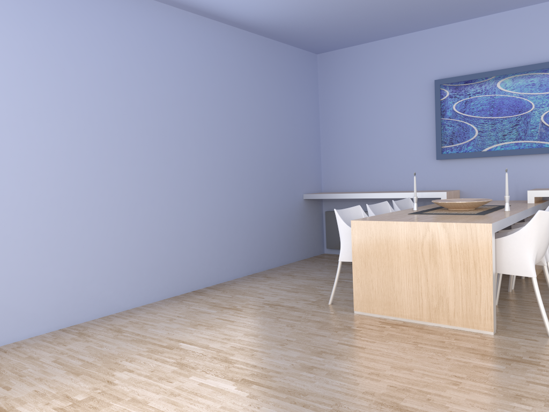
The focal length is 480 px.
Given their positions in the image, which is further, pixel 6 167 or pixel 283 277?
pixel 283 277

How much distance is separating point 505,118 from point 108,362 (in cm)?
443

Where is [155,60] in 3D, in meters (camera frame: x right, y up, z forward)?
(-1.07, 1.31, 4.26)

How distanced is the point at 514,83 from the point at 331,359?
3.71 metres

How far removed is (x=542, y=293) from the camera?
157 inches

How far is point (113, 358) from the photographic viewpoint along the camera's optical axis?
2932 millimetres

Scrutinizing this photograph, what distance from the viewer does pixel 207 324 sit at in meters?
3.54

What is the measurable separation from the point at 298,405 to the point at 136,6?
3510 millimetres

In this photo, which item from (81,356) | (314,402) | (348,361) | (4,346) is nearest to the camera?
(314,402)

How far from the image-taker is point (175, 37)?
4.45 metres

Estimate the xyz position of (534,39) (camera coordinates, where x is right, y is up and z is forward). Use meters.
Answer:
(2.64, 1.68, 4.82)

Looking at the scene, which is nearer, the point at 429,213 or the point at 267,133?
the point at 429,213

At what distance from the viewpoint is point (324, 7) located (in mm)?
4630

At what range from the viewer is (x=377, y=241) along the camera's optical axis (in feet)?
11.5

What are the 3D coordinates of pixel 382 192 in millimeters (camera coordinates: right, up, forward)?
(1286, 163, 5658)

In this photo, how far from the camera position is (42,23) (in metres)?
3.46

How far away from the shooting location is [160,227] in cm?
431

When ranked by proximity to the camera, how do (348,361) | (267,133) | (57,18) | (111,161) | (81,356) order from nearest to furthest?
(348,361) → (81,356) → (57,18) → (111,161) → (267,133)

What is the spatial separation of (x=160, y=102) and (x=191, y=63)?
0.58 metres

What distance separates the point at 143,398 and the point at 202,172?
2.70 metres

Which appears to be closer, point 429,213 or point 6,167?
point 6,167

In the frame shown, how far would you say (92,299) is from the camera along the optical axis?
149 inches

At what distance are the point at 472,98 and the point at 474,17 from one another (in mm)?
870
